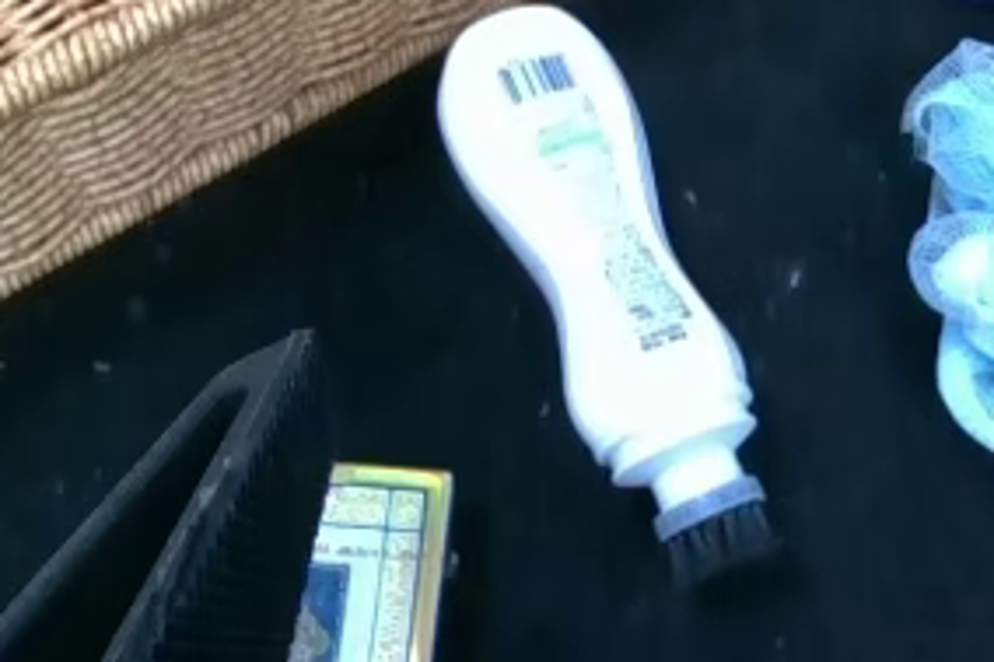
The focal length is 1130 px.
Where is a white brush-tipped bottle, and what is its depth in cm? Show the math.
Position in the image: (544, 131)
Edge pixels: (490, 16), (742, 563)
Apparent size = sqrt((742 - 490)^2 + (563 - 16)^2) = 602 px
Real size: about 14.8 cm
Depth = focal length * real size / apparent size = 1130 * 14.8 / 602 = 27.8 cm
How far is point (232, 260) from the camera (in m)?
0.29
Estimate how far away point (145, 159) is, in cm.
27.0
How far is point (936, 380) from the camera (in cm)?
30.5
